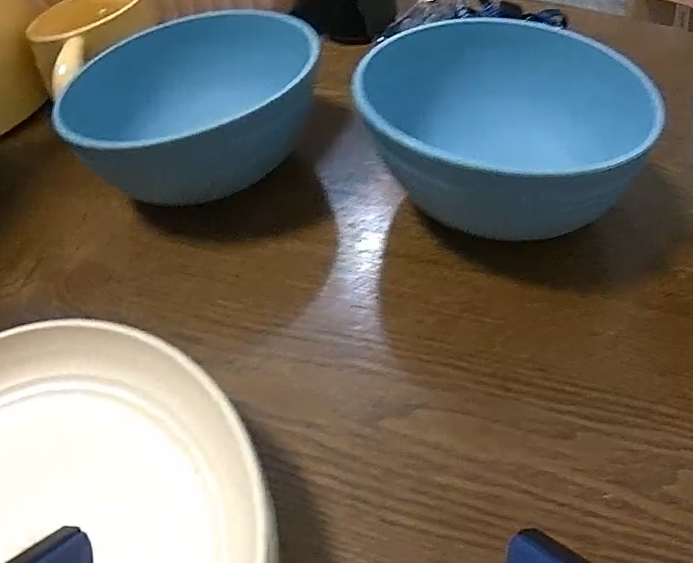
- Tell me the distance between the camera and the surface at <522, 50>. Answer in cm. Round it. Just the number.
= 35
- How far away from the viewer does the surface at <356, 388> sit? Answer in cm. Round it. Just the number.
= 27
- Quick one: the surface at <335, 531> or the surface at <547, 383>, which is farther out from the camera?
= surface at <547, 383>
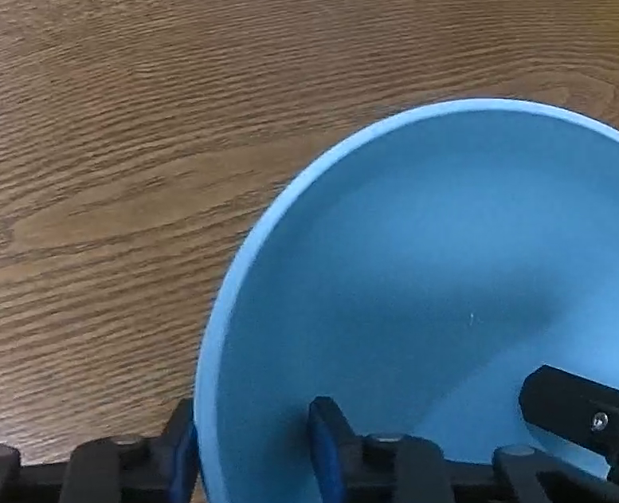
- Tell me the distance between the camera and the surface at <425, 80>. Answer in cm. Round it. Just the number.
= 29
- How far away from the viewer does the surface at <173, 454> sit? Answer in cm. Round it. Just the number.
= 10
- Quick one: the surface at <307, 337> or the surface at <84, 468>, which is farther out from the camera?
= surface at <307, 337>
